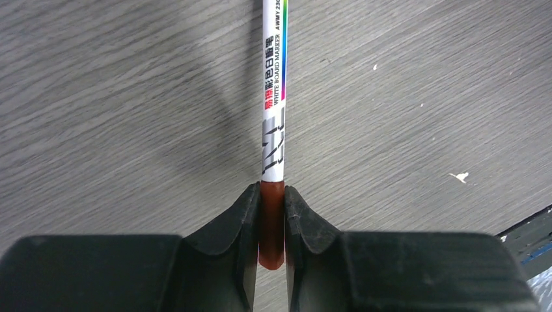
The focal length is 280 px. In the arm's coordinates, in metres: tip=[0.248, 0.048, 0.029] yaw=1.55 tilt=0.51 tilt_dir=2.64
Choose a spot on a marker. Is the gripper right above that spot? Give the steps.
Marker: pixel (271, 139)
Where the gripper would land: (270, 191)
Gap right in the picture ≈ -0.003 m
Gap up in the picture ≈ 0.034 m
Picture right, in the arm's axes = (cos(yaw), sin(yaw)) = (cos(1.55), sin(1.55)) = (0.021, 1.000)
Picture up, in the arm's axes = (-sin(yaw), cos(yaw)) = (-1.000, 0.021)
Move = gap right × picture right + gap up × picture up = -0.003 × (0.021, 1.000) + 0.034 × (-1.000, 0.021) = (-0.034, -0.002) m
Target = tip + move = (0.248, 0.048) + (-0.034, -0.002) = (0.214, 0.046) m
Distance to move = √((-0.034)² + (-0.002)²) = 0.034 m
Lined up (within 0.02 m)? 0.034 ≥ 0.02, so no
